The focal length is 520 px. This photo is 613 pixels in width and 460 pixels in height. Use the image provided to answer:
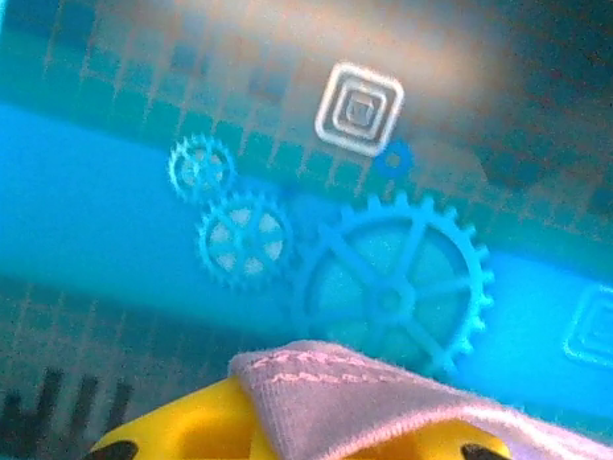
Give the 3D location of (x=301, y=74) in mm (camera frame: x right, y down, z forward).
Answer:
(-5, -176, 572)

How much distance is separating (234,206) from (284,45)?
0.193m

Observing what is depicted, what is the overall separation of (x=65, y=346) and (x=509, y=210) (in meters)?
0.578

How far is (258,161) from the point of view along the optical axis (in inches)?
23.38

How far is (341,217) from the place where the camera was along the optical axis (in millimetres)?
632

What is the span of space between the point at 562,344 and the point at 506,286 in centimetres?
13.2

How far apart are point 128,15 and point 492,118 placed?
43.6 centimetres

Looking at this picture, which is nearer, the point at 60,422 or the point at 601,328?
the point at 60,422

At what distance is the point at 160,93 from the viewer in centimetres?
55.2

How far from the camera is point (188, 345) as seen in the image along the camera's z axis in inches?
25.49

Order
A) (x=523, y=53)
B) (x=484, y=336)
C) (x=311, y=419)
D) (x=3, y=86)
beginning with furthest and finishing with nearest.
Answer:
(x=484, y=336), (x=523, y=53), (x=3, y=86), (x=311, y=419)

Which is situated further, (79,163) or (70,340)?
(70,340)

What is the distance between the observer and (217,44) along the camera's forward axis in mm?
547

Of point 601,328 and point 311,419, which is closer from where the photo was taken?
point 311,419

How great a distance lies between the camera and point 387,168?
0.623 meters

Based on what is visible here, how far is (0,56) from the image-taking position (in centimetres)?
51.3

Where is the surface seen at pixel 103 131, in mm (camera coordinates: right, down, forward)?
(-224, -109, 554)

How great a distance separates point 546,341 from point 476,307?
124 millimetres

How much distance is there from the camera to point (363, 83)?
23.11 inches

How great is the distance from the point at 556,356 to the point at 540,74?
39.3 cm

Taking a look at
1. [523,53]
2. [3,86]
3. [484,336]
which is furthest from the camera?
[484,336]

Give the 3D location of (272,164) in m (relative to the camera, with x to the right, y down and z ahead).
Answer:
(-0.040, -0.077, 0.598)

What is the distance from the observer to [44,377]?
627 millimetres
